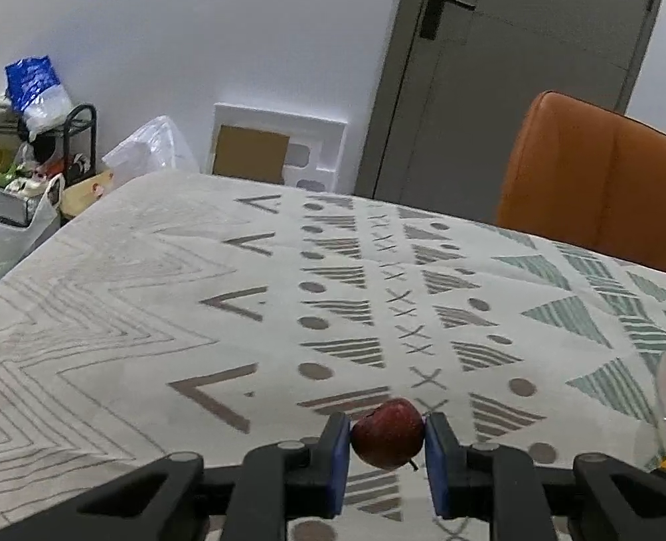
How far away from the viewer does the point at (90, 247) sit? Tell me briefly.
The point at (90, 247) is at a depth of 33.7 cm.

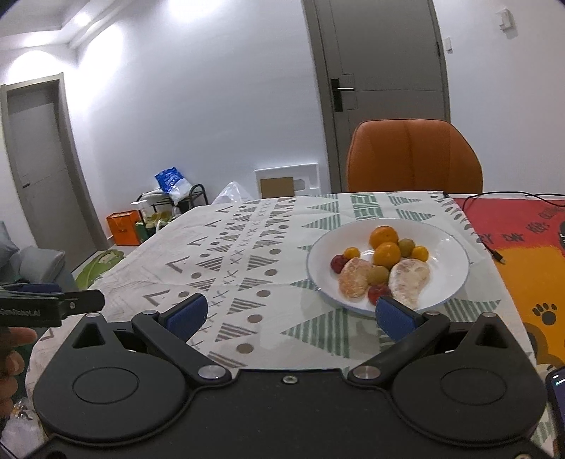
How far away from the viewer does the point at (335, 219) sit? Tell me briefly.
The point at (335, 219) is at a depth of 49.5 cm.

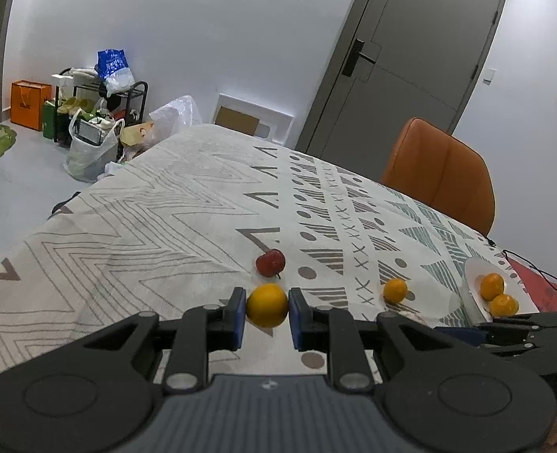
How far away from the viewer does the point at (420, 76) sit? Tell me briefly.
The point at (420, 76) is at a depth of 142.2 cm.

